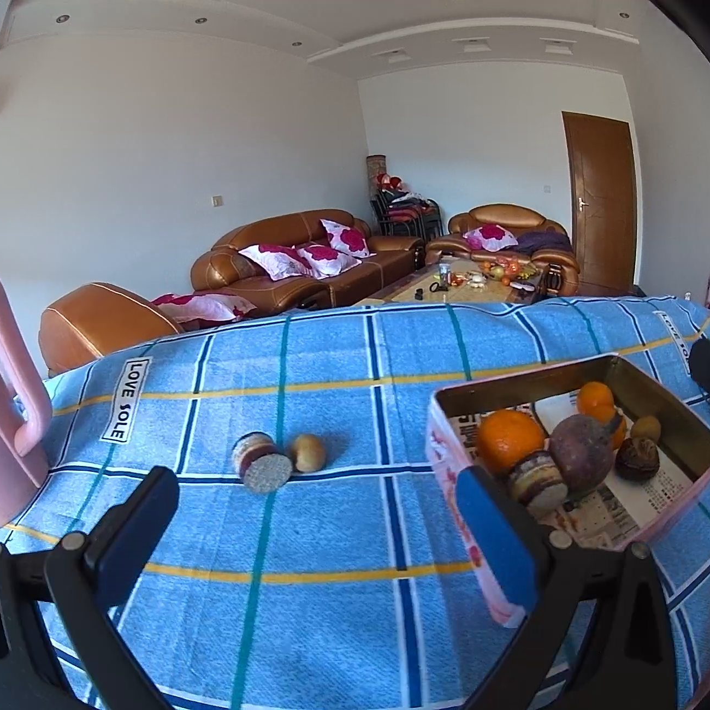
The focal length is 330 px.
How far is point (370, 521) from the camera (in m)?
0.181
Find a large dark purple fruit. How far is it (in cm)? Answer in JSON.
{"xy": [583, 455], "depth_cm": 14.3}
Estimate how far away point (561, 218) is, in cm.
276.2
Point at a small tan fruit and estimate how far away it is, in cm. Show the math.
Location: (308, 452)
Endpoints: (304, 433), (313, 472)
Size in pixels = sqrt((313 - 304)**2 + (472 - 433)**2) = 40 px
True size ~ 2.7 cm
Depth = focal length * true size / size in pixels = 330 * 2.7 / 40 = 22.3 cm
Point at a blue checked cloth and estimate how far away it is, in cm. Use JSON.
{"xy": [326, 525], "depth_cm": 18.4}
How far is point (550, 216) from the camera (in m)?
2.829
